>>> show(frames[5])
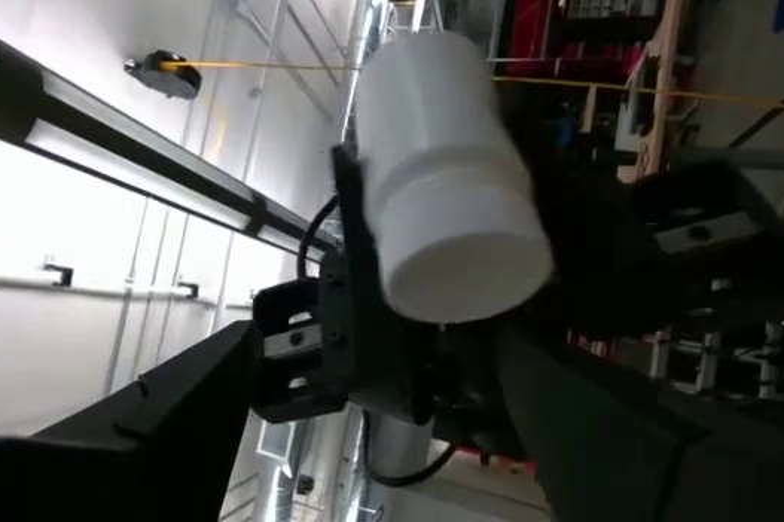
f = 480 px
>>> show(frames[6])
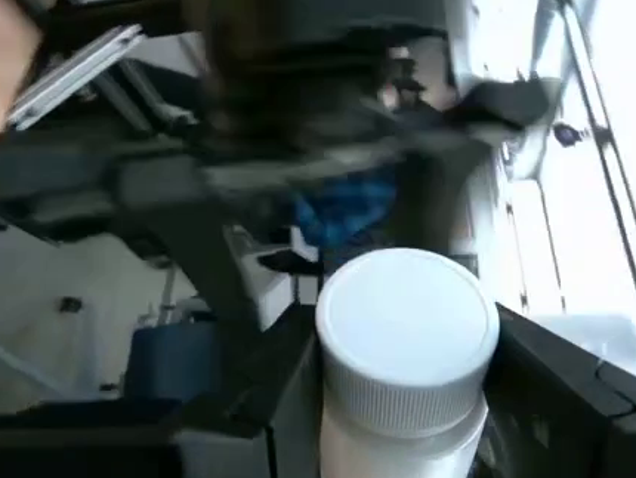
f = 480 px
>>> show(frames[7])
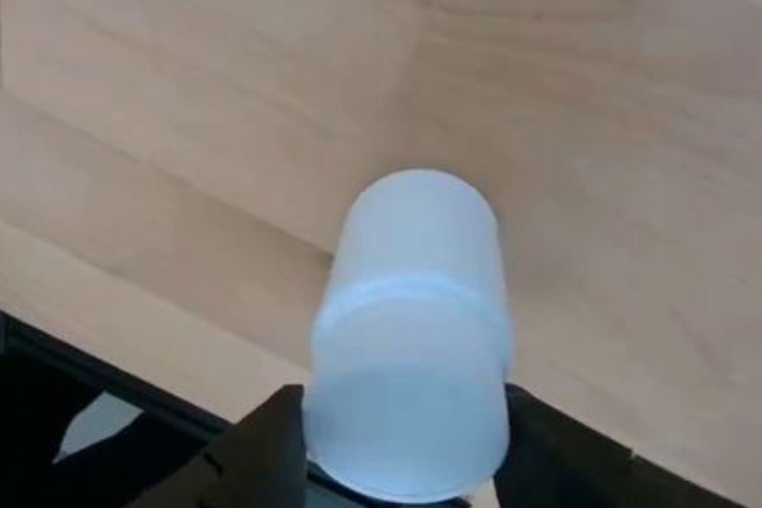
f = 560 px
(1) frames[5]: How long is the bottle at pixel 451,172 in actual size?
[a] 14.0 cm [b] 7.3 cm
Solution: b
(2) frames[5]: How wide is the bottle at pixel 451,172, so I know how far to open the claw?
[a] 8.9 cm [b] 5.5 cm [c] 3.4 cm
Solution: c
